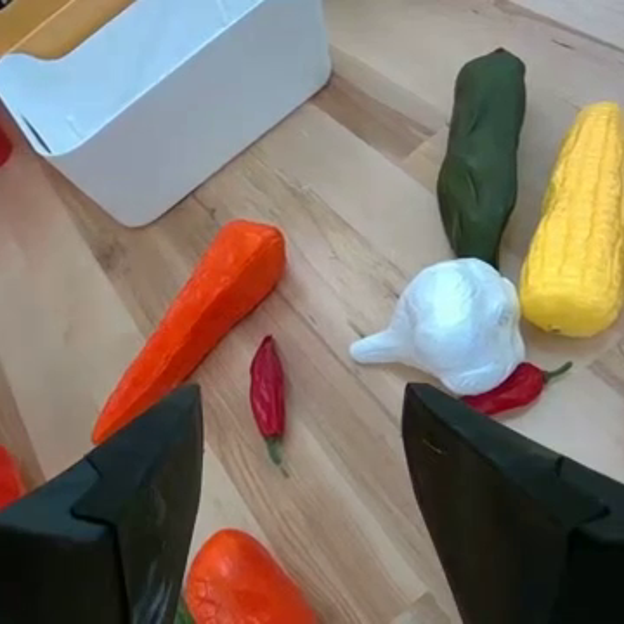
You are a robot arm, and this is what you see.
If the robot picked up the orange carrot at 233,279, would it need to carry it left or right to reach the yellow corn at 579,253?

right

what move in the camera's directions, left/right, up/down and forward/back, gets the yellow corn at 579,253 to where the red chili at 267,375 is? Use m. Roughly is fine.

left: 0.12 m, down: 0.05 m, forward: 0.05 m

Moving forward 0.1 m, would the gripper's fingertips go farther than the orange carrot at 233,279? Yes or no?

no

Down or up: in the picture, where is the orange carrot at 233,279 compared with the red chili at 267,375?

up

